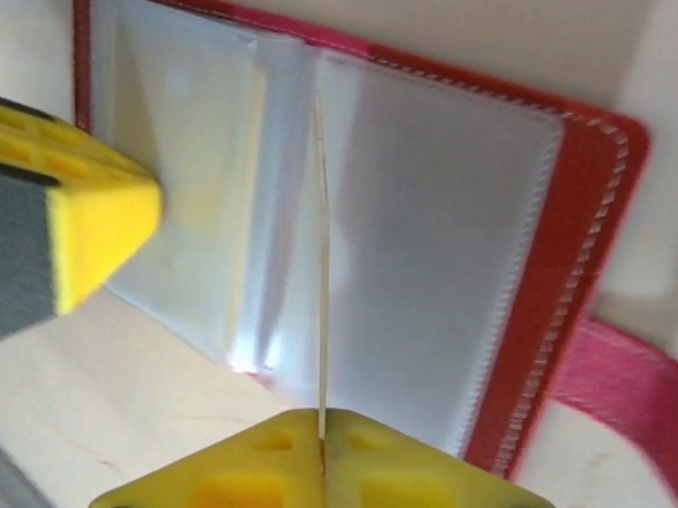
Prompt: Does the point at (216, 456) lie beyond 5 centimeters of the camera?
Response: yes

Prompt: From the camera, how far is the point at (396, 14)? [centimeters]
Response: 12.4 centimeters, roughly.

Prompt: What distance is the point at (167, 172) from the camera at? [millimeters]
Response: Roughly 161 millimeters.

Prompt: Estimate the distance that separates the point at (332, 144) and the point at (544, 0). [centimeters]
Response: My estimate is 5.2 centimeters.

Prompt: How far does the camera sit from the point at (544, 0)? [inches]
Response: The point at (544, 0) sits about 4.2 inches away.

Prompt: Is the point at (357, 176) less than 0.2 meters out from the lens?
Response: yes

